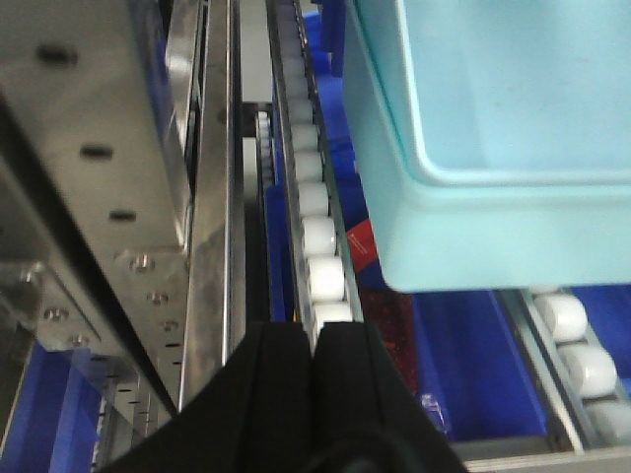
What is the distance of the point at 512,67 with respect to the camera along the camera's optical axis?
357mm

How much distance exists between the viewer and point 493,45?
364 mm

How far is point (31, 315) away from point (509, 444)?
277mm

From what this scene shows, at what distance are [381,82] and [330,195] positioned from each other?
4.29 inches

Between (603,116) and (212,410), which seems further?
(603,116)

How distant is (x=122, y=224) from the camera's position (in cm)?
24.3

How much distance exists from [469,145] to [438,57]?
0.074 m

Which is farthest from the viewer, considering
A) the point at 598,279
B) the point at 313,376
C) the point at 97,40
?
the point at 598,279

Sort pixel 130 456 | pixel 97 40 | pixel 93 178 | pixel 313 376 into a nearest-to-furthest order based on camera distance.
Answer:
pixel 130 456, pixel 313 376, pixel 97 40, pixel 93 178

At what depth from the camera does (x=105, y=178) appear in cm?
21.2

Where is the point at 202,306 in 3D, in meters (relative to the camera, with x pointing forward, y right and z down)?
(0.267, -0.056, 0.050)

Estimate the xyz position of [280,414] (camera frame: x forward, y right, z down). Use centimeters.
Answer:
(7.8, -0.4, 3.2)

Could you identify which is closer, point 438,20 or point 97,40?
point 97,40

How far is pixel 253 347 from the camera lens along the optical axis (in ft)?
0.307

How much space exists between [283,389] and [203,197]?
0.771 ft

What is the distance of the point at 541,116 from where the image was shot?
33.7cm

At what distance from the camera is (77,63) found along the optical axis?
0.166 metres

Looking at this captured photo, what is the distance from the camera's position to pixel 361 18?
0.990ft

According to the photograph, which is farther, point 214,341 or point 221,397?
point 214,341

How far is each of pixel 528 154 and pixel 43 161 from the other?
28.4 cm

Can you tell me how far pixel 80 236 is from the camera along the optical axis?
249 millimetres

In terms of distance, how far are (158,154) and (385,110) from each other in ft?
0.390

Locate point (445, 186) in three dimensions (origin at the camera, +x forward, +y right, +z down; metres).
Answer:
(0.209, 0.060, -0.012)
